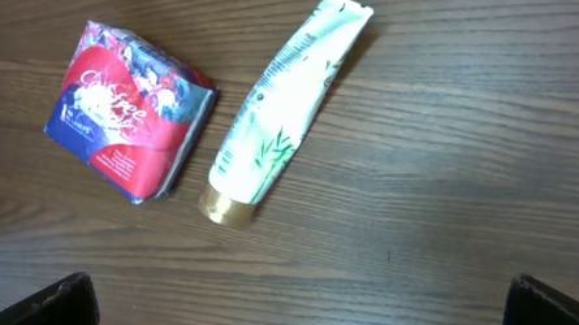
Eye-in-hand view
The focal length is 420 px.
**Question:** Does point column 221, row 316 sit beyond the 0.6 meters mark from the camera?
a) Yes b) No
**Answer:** b

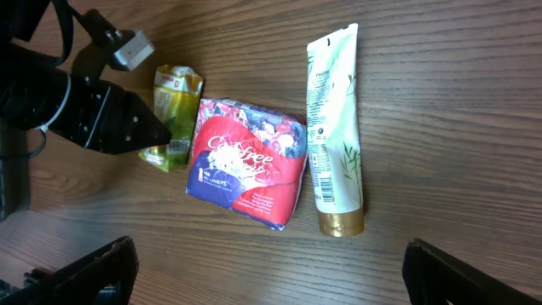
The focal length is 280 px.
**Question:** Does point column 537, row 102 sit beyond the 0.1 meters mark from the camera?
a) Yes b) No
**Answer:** a

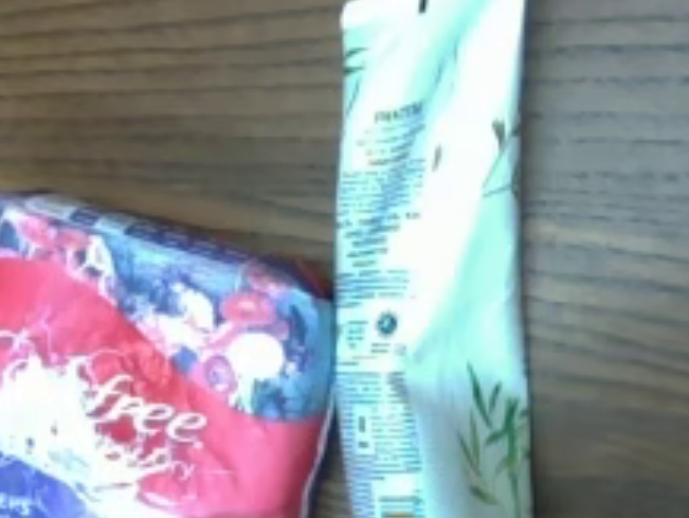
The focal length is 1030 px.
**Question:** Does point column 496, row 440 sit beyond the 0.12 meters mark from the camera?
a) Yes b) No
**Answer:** a

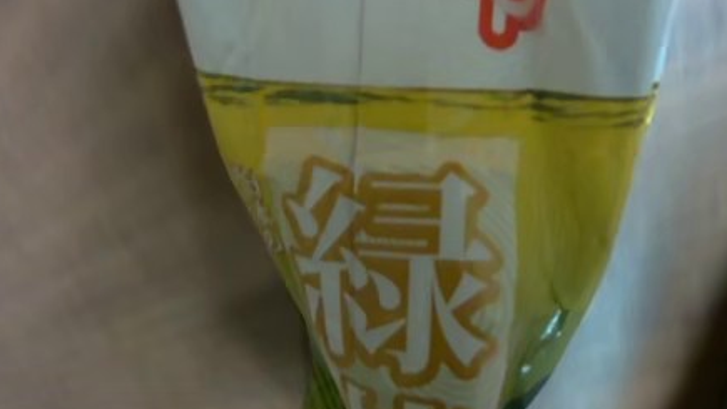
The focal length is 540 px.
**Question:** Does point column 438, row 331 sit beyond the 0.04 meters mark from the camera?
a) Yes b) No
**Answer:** a

